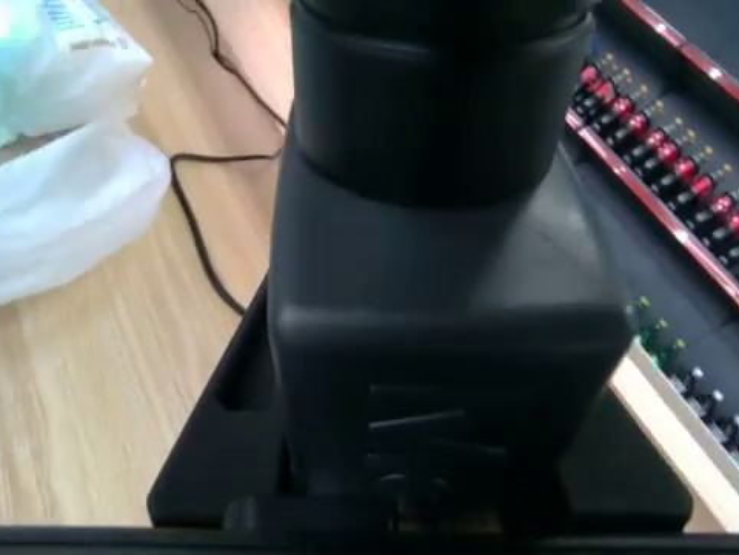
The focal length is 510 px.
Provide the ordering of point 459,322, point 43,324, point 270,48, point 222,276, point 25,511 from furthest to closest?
1. point 270,48
2. point 222,276
3. point 43,324
4. point 25,511
5. point 459,322

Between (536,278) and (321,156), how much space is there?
0.096 feet

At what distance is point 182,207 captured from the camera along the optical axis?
369 millimetres

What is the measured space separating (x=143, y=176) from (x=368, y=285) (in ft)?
0.79

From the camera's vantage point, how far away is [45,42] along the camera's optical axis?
246 millimetres

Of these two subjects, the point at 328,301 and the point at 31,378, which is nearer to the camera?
the point at 328,301

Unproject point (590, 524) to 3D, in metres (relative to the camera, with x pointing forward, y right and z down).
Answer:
(0.066, 0.028, 0.032)

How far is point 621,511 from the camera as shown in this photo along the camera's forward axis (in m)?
0.07

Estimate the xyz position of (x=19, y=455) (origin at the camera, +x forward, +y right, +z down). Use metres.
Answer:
(0.190, -0.135, 0.069)

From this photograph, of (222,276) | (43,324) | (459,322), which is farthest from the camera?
(222,276)

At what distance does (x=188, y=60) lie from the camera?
1.865 feet

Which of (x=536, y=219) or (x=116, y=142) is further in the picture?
(x=116, y=142)

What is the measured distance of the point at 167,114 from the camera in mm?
445

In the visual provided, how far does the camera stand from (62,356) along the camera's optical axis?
0.23 meters

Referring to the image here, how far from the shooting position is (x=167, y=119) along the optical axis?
1.437 feet

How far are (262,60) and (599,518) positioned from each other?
0.72 m

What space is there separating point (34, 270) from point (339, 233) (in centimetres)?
21.3

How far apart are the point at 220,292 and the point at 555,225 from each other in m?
0.30

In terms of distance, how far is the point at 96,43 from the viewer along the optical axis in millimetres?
286

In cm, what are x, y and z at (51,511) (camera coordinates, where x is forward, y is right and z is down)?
(18.7, -12.0, 8.8)

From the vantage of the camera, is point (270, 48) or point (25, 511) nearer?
point (25, 511)

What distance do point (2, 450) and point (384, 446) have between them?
192mm

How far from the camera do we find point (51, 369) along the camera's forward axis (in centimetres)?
22.0
